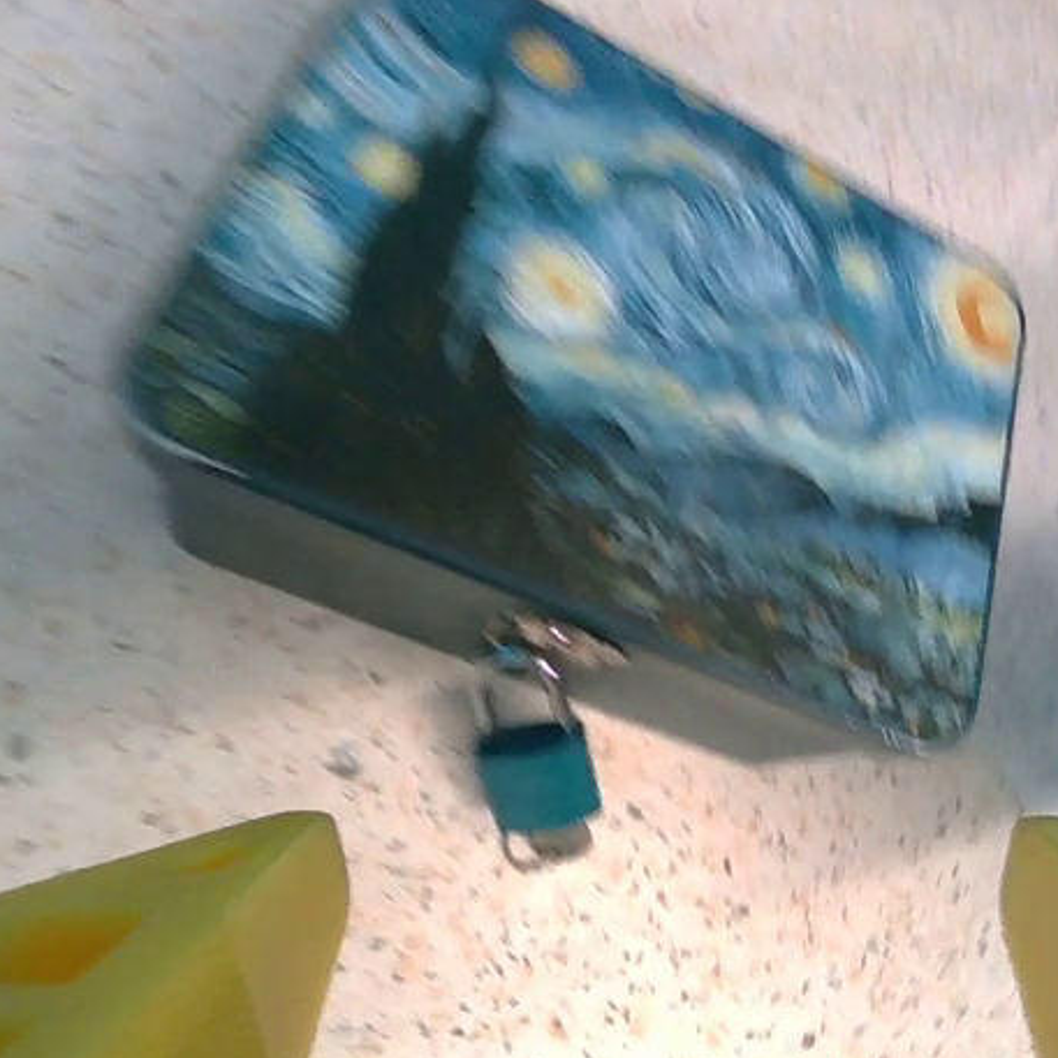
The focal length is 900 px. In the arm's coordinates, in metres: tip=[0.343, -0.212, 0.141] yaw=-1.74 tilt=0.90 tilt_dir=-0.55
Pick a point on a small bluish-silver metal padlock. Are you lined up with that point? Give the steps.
Small bluish-silver metal padlock: at (538, 776)
Going straight down, the gripper lands at: (434, 855)
Gap right in the image ~ 0.017 m
Gap up in the image ~ 0.016 m
Image right, in the arm's axes = (cos(yaw), sin(yaw)) = (cos(-1.74), sin(-1.74)) = (-0.168, -0.986)
Image up, in the arm's axes = (-sin(yaw), cos(yaw)) = (0.986, -0.168)
Move = gap right * image right + gap up * image up = 0.017 * (-0.168, -0.986) + 0.016 * (0.986, -0.168) = (0.013, -0.019) m
Target = tip + move = (0.343, -0.212) + (0.013, -0.019) = (0.356, -0.231) m
Distance to move = sqrt(0.013**2 + (-0.019)**2) = 0.023 m
Lined up (within 0.02 m)? 0.023 >= 0.02, so no
